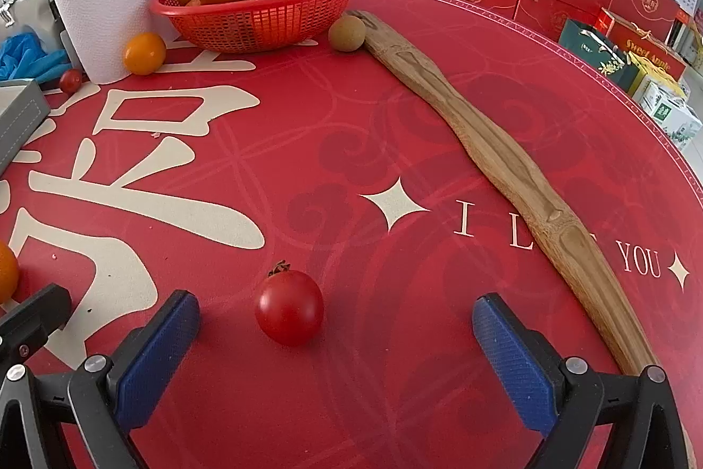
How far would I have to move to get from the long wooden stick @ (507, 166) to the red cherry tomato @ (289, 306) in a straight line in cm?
11.7 centimeters

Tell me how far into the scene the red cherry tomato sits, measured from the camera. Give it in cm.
9.4 centimeters

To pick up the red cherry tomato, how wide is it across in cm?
2.3 centimeters

